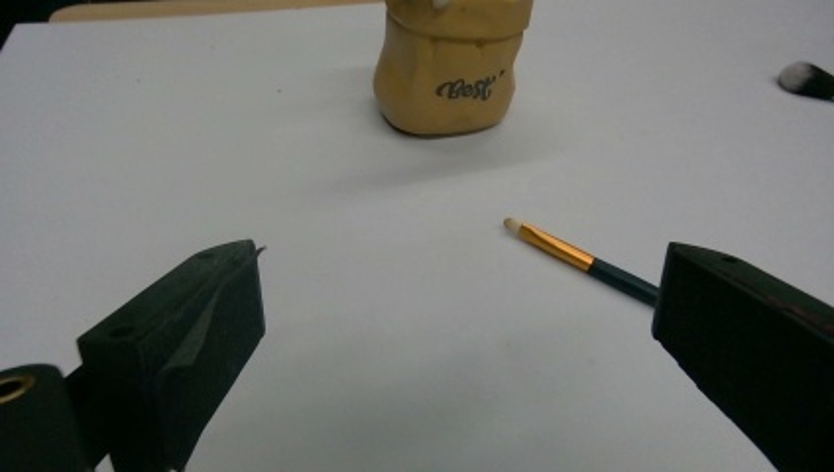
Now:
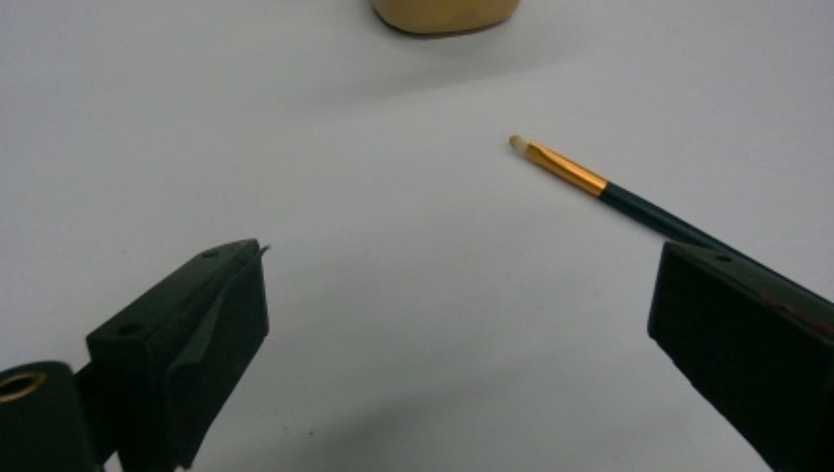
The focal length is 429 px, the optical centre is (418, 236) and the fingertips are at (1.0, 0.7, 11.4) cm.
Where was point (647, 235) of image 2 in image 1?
[636, 306]
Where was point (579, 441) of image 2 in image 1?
out of view
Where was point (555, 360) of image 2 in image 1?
[555, 424]
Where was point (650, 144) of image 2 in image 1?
[631, 226]
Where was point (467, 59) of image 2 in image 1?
[464, 156]
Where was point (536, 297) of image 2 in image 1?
[533, 364]
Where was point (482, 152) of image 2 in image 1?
[479, 233]
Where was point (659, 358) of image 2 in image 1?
[659, 426]
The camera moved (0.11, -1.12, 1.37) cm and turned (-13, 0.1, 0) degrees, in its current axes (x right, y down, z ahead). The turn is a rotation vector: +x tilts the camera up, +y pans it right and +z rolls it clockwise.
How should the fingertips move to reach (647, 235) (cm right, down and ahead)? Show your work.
Same point in image 1: (636, 306)
Lens distortion: small
With the camera's turn undone = (636, 306) rotated by (13, -0.1, 0) degrees = (633, 208)
Shift in y = 208 − 235 = -27 px
Pixels from centre = 208 − 236 = -28 px
Depth = (focal length × move down − pixels from centre × move ahead) ÷ shift = (429 × (-1.12) − (-28) × 1.37) ÷ (-27) = (-480.48 − (-38.36)) ÷ (-27) = -442.12 ÷ (-27) = 16.4 cm
Right of the camera ≈ 8.9 cm
Down from the camera ≈ -0.1 cm
Offset = (right, down, depth) − fingertips = (8.9, -0.1, 16.4) − (1.0, 0.7, 11.4) = (7.9, -0.8, 5.0) cm
Is that point where the fingertips would close? no
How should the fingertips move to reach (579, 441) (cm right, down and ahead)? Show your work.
Same point in image 1: out of view, so can't triangulate
Depth ≈ 12.8 cm
Right of the camera = (x − centre x) × depth ÷ focal length = (579 − 418) × 12.8 ÷ 429 = 4.8 cm
Down from the camera = (y − centre y) × depth ÷ focal length = (441 − 236) × 12.8 ÷ 429 = 6.1 cm
Offset = (right, down, depth) − fingertips = (4.8, 6.1, 12.8) − (1.0, 0.7, 11.4) = (3.8, 5.4, 1.4) cm
Is that point where the fingertips would close? no
